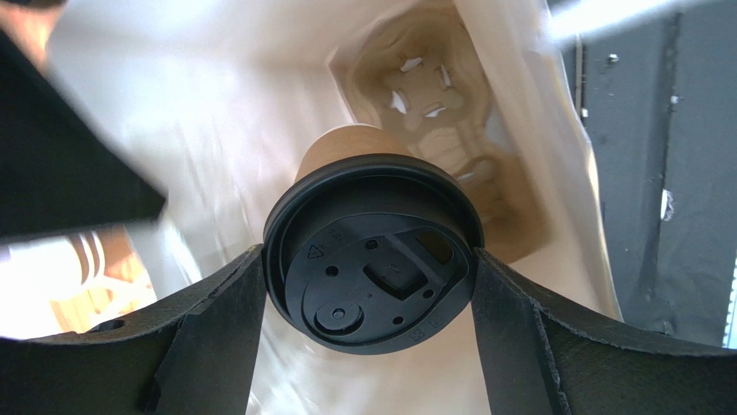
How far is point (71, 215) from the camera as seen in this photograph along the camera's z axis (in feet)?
0.327

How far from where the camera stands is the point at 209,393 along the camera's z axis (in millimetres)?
88

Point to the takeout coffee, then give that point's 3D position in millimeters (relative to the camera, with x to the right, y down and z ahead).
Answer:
[373,286], at (0, 27, 133)

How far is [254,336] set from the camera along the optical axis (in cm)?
11.9

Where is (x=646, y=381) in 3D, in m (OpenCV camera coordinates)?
(0.038, 0.024, 0.051)

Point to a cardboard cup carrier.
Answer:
[432,95]

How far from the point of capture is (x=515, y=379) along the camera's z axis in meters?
0.096

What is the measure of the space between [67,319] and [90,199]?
646 mm

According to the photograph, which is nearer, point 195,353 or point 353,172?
point 195,353

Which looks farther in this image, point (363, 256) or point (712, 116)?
point (712, 116)

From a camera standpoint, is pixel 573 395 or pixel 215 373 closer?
pixel 573 395

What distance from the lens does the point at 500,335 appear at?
10.8 cm

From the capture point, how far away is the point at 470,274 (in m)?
0.135

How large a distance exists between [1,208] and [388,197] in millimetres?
99

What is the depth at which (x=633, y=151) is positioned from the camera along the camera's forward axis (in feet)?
1.003

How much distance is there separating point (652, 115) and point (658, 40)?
55mm

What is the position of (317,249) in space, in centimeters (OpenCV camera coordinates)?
(-1.8, 1.2, 12.3)

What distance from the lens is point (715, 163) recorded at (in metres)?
0.291

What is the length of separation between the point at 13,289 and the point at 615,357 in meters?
0.743
